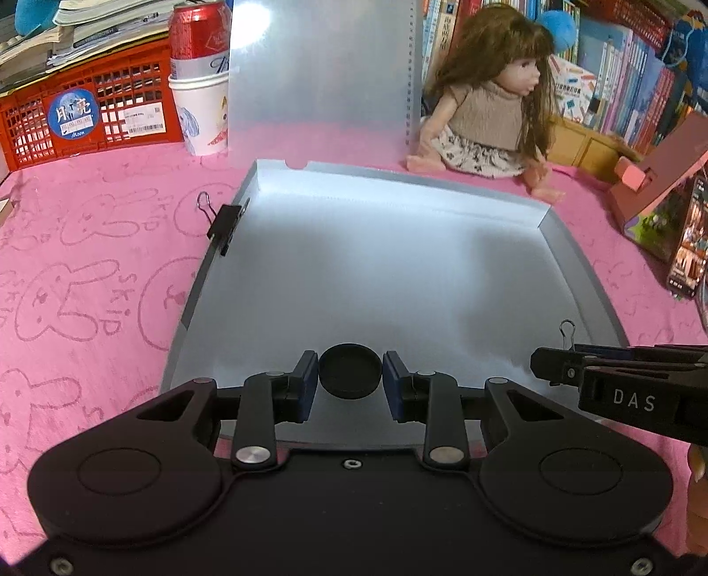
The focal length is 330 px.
[INFO] the grey tray at (x=588, y=283) camera distance: 23.6 cm.
[INFO] distance camera to the paper cup at (x=202, y=113): 29.9 cm.
[INFO] estimated depth of the red can at (x=200, y=35): 22.9 cm.
[INFO] farther target (the pink cloth at (x=89, y=283), the spot at pixel (x=94, y=360)): The pink cloth at (x=89, y=283).
[INFO] measured depth of the round black cap at (x=350, y=371): 16.6 cm.
[INFO] the doll at (x=491, y=97) camera range: 33.0 cm.
[INFO] the spot at pixel (x=333, y=297) camera distance: 21.9 cm.
